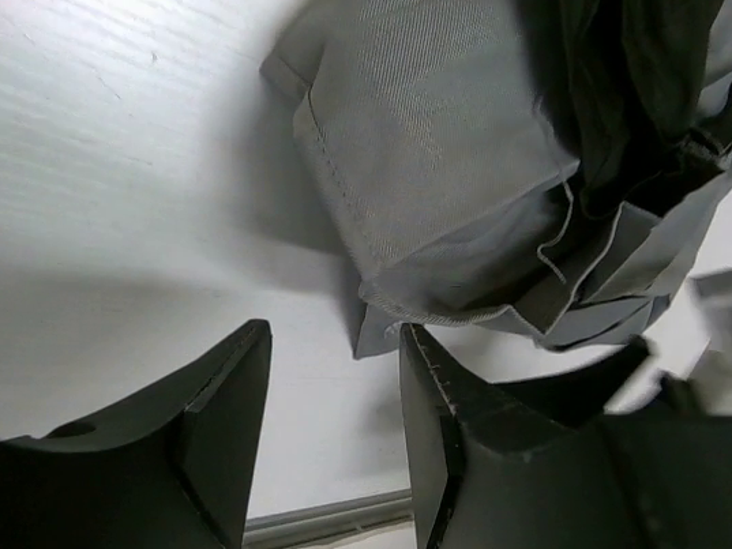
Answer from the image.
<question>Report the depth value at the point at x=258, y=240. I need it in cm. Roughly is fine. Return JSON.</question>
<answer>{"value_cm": 22}</answer>
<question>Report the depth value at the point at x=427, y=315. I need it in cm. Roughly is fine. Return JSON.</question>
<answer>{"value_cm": 21}</answer>
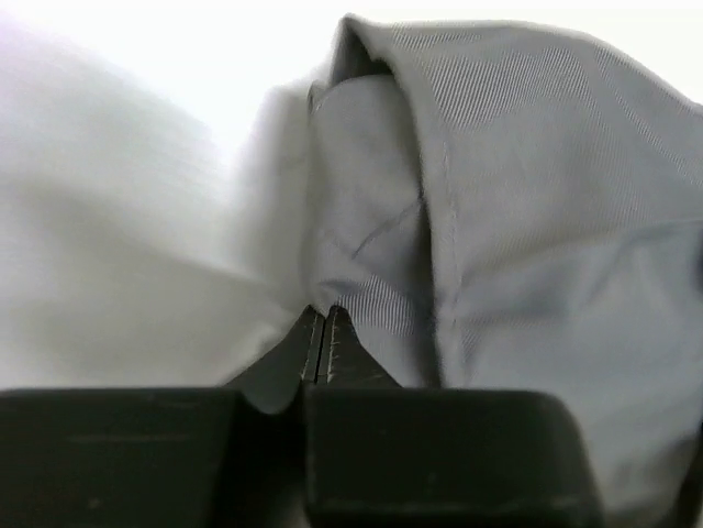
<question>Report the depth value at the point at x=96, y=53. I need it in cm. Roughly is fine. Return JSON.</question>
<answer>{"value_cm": 11}</answer>
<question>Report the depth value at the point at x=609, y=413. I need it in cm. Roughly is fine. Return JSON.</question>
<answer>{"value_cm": 20}</answer>
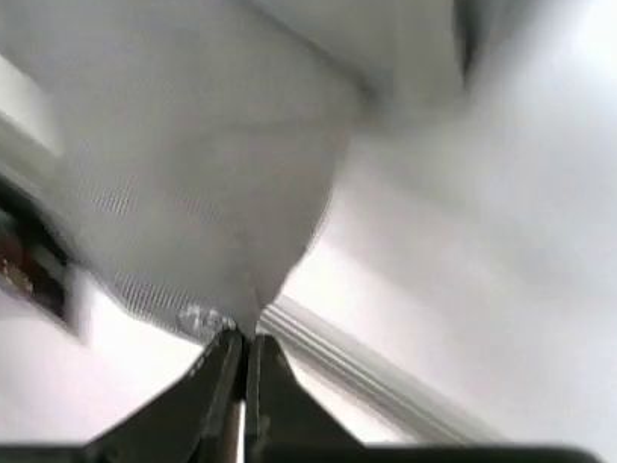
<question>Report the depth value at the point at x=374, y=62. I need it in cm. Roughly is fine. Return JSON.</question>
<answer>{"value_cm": 26}</answer>
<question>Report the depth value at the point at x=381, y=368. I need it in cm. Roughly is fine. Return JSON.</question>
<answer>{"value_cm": 34}</answer>
